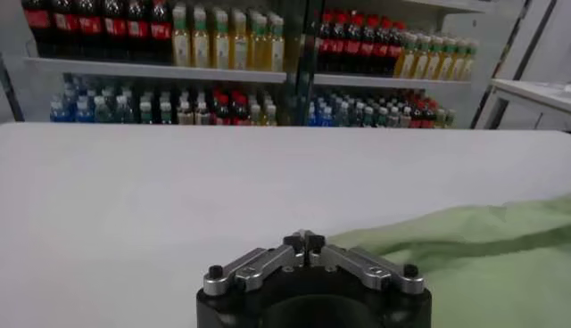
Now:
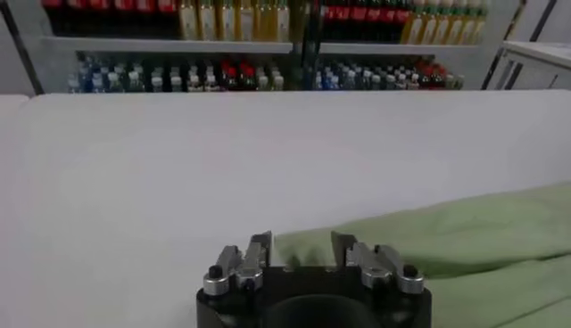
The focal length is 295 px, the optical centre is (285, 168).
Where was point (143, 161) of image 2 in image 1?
[113, 207]
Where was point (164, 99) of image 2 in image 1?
[147, 131]
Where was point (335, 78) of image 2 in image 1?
[329, 109]
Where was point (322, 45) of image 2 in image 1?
[316, 76]
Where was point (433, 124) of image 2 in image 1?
[435, 165]
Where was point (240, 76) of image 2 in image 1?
[232, 103]
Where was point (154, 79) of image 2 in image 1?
[143, 104]
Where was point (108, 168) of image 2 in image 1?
[70, 214]
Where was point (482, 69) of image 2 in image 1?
[472, 105]
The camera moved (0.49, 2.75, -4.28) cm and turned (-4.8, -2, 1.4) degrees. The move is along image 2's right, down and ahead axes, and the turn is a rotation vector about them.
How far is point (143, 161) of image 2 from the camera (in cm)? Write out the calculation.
In image 1: (113, 207)
Lens distortion: small
Corrected for the turn = (113, 207) rotated by (4.8, 2, -1.4) degrees = (128, 186)
Parallax in y = 186 − 161 = 25 px
Pixels from centre = 186 − 168 = 18 px
Depth = (focal length × move down − pixels from centre × move ahead) ÷ parallax = (295 × 2.75 − 18 × (-4.28)) ÷ 25 = (811.25 − (-77.04)) ÷ 25 = 888.29 ÷ 25 = 35.5 cm
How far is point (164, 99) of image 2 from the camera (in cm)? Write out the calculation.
In image 1: (147, 131)
Lens distortion: small
Corrected for the turn = (147, 131) rotated by (4.8, 2, -1.4) degrees = (156, 110)
Parallax in y = 110 − 99 = 11 px
Pixels from centre = 110 − 168 = -58 px
Depth = (focal length × move down − pixels from centre × move ahead) ÷ parallax = (295 × 2.75 − (-58) × (-4.28)) ÷ 11 = (811.25 − 248.24) ÷ 11 = 563.01 ÷ 11 = 51.2 cm
